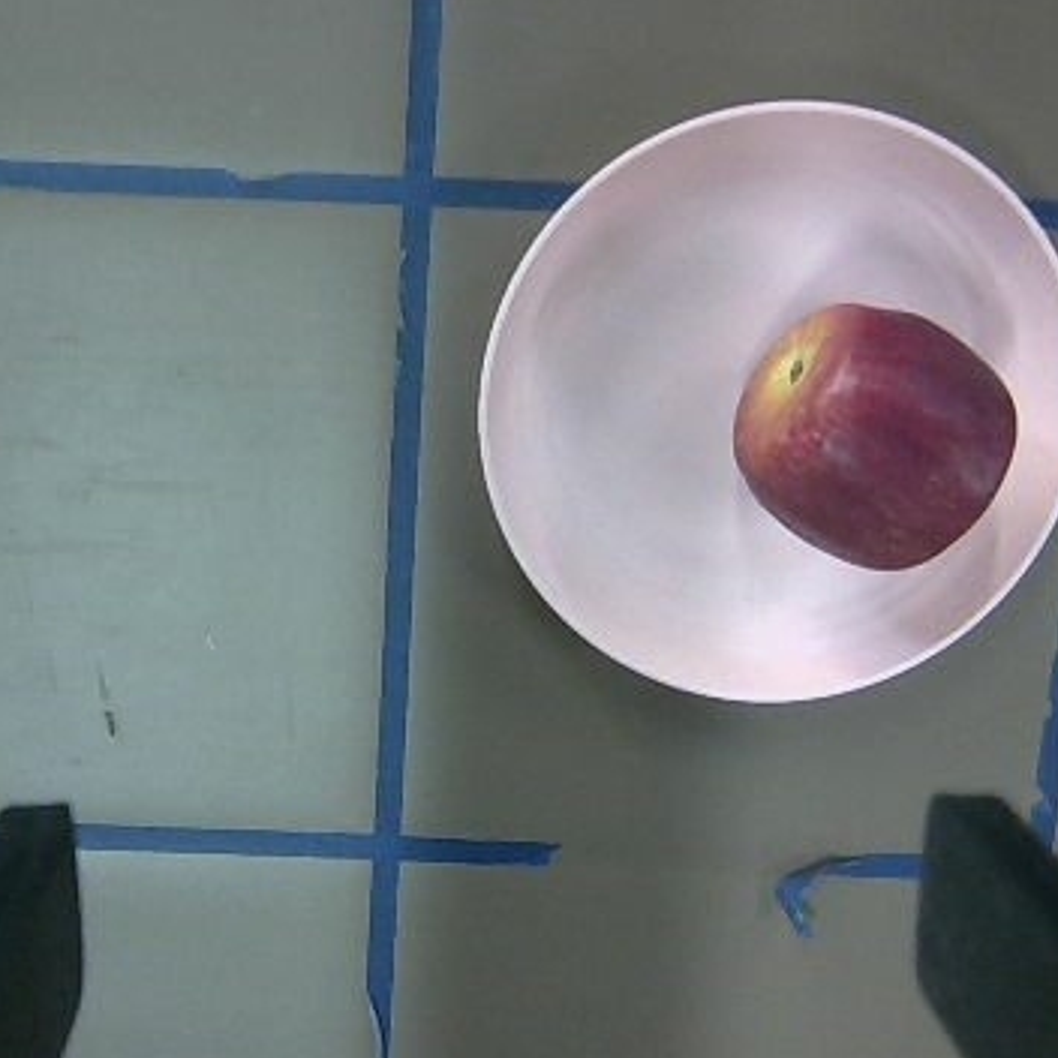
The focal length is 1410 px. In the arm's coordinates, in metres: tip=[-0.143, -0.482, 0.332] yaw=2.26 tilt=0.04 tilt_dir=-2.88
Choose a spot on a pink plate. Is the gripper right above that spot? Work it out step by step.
Pink plate: pixel (641, 386)
Where the gripper would land: (432, 452)
Error right in the picture: about 0.071 m
Error up in the picture: about 0.022 m
Picture right, in the arm's axes = (cos(yaw), sin(yaw)) = (cos(2.26), sin(2.26)) = (-0.636, 0.772)
Picture up, in the arm's axes = (-sin(yaw), cos(yaw)) = (-0.772, -0.636)
Move = error right * picture right + error up * picture up = 0.071 * (-0.636, 0.772) + 0.022 * (-0.772, -0.636) = (-0.062, 0.041) m
Target = tip + move = (-0.143, -0.482) + (-0.062, 0.041) = (-0.205, -0.441) m
Length of the move = sqrt((-0.062)^2 + 0.041^2) = 0.074 m
Lined up (within 0.02 m)? 0.074 >= 0.02, so no
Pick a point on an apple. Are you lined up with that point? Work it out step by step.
Apple: pixel (876, 431)
Where the gripper would land: (432, 452)
Error right in the picture: about 0.126 m
Error up in the picture: about 0.014 m
Picture right, in the arm's axes = (cos(yaw), sin(yaw)) = (cos(2.26), sin(2.26)) = (-0.636, 0.772)
Picture up, in the arm's axes = (-sin(yaw), cos(yaw)) = (-0.772, -0.636)
Move = error right * picture right + error up * picture up = 0.126 * (-0.636, 0.772) + 0.014 * (-0.772, -0.636) = (-0.091, 0.088) m
Target = tip + move = (-0.143, -0.482) + (-0.091, 0.088) = (-0.234, -0.394) m
Length of the move = sqrt((-0.091)^2 + 0.088^2) = 0.127 m
Lined up (within 0.02 m)? 0.127 >= 0.02, so no
